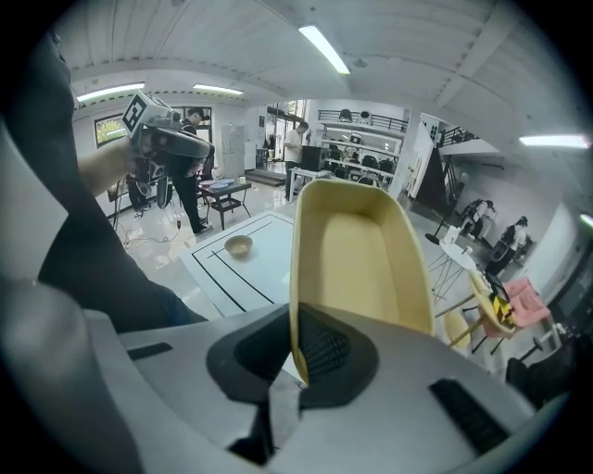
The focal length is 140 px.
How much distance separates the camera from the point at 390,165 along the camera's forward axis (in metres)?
2.341

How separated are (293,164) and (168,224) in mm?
2779

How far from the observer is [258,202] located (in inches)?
120.37

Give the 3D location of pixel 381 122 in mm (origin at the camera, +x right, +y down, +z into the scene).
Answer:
(4584, -6018, 5549)

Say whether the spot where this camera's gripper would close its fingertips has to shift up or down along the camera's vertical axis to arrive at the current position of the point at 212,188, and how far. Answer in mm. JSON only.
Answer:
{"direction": "up", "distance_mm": 676}

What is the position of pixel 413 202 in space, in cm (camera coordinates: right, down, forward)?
(393.4, -109.5, 377.0)

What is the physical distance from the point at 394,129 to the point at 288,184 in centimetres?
733.4

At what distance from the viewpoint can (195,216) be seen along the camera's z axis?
178.2cm

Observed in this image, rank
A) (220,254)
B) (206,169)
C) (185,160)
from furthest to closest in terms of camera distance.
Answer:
(206,169) → (220,254) → (185,160)

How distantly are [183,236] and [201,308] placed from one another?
1365 millimetres

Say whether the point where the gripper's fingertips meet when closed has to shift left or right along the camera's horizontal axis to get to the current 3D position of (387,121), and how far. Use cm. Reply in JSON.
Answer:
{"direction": "right", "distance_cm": 489.9}

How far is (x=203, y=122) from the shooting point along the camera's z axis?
3422 mm

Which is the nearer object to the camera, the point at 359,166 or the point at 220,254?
the point at 220,254

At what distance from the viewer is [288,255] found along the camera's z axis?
58.0cm

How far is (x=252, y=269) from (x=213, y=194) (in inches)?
60.20

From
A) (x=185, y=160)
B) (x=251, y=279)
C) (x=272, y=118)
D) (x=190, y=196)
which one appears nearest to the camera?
(x=185, y=160)

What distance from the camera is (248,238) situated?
57.0cm

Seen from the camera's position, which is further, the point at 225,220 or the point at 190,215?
the point at 225,220

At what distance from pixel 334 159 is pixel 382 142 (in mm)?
6117

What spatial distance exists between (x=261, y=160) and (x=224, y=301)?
6439 mm

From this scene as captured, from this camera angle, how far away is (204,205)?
2.714 metres

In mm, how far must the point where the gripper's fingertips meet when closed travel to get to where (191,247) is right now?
645

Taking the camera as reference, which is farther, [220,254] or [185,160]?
[220,254]

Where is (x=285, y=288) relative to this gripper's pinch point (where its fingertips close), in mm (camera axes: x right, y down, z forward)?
(-25, 125, 342)

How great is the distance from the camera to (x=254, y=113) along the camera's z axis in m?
4.342

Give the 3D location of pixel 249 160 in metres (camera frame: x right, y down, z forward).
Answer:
(-1.782, -2.912, 4.932)

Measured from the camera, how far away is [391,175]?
2406mm
